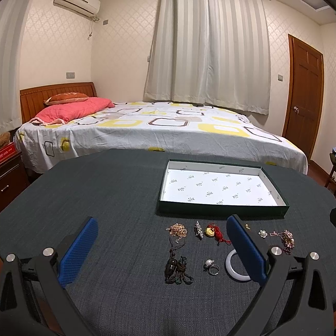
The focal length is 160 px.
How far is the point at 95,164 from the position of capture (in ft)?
1.774

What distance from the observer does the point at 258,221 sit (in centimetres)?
30.8

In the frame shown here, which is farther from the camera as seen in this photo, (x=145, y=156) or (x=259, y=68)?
(x=259, y=68)

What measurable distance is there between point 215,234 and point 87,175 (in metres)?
0.411

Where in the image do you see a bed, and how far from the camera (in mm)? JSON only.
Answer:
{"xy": [160, 129], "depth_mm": 720}

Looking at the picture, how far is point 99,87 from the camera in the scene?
1.963m

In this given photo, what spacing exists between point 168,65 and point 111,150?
161.0 cm

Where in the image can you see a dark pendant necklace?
(175, 269)

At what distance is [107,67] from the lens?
5.951 ft

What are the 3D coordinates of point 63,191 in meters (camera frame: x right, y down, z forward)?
(-0.298, 0.066, 0.376)

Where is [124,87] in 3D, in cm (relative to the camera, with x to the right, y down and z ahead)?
(-60.1, -113.2, 194.2)

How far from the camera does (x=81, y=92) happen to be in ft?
5.607

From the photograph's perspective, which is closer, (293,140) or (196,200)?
(196,200)

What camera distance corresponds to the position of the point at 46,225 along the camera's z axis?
261mm

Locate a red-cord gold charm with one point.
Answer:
[213,231]

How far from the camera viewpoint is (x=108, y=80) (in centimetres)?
191.1

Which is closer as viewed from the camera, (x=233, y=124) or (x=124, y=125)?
(x=124, y=125)

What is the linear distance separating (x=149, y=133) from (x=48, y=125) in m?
0.840

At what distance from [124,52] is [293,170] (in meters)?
2.288

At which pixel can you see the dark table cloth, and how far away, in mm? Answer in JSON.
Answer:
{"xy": [109, 196], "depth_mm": 378}

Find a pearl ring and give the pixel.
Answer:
[211, 266]

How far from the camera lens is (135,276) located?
0.201 metres
